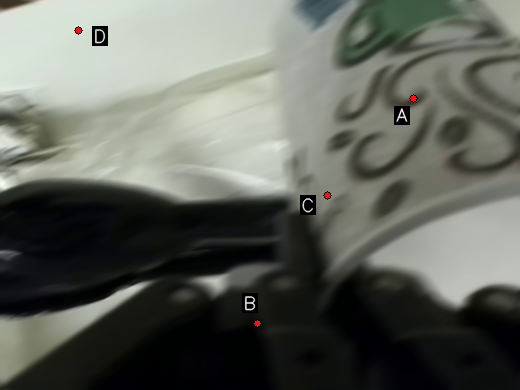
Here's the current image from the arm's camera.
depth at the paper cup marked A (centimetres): 16.8
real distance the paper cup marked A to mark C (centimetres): 3.1
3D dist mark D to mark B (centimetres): 17.2
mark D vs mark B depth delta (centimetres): 13.2
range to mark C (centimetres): 16.4
